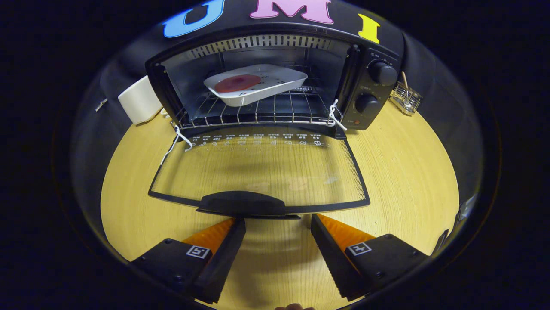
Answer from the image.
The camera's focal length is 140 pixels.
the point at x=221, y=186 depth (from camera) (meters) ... 0.179
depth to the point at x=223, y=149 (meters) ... 0.217
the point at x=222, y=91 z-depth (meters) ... 0.168
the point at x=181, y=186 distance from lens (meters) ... 0.177
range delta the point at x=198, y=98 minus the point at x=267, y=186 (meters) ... 0.028
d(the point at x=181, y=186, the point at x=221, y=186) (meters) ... 0.071
